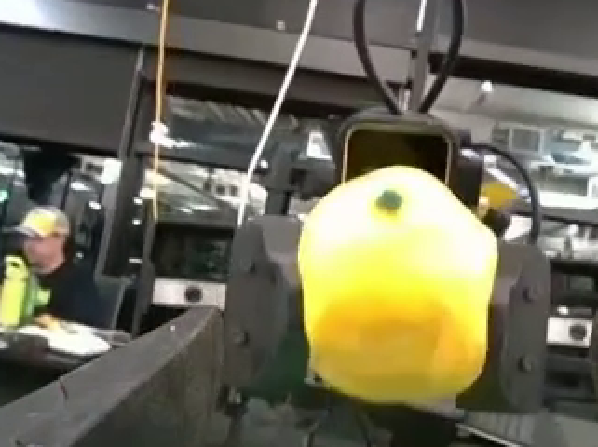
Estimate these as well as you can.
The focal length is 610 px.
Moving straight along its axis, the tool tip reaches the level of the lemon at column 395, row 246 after 0.022 meters.
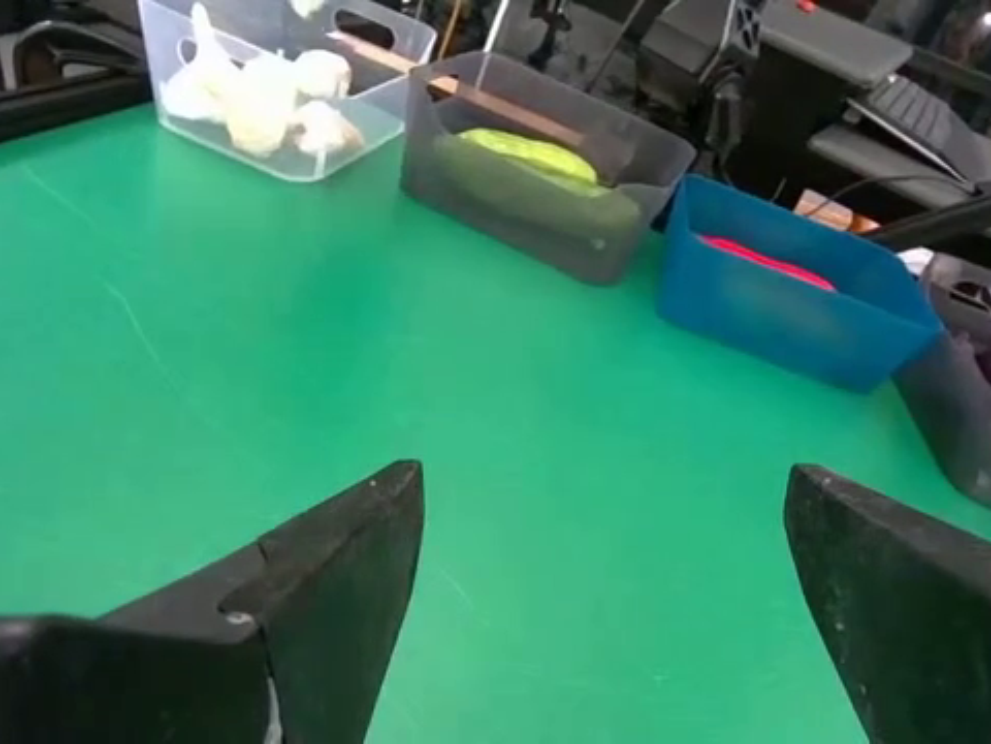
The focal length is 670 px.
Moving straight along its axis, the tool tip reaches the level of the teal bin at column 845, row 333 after 0.332 meters.
